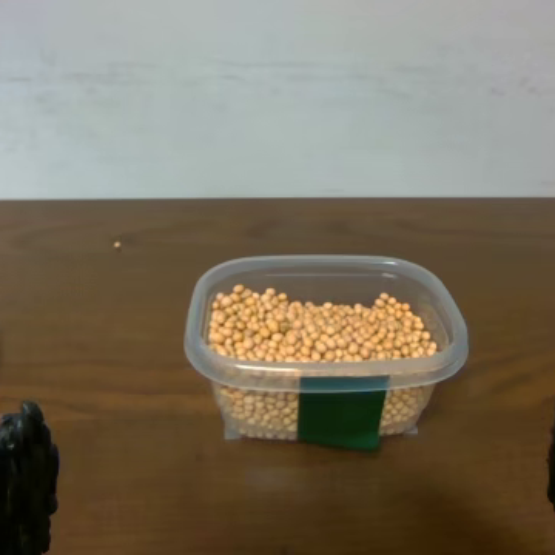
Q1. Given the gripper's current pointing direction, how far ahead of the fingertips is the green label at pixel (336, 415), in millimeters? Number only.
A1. 148

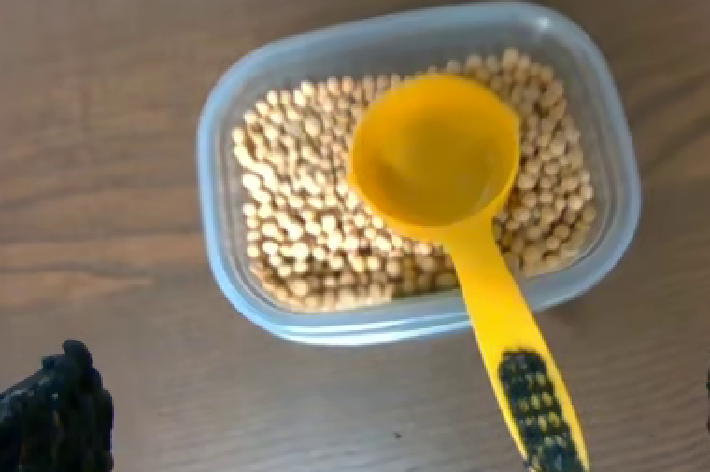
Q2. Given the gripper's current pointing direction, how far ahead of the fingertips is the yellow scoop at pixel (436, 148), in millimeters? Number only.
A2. 160

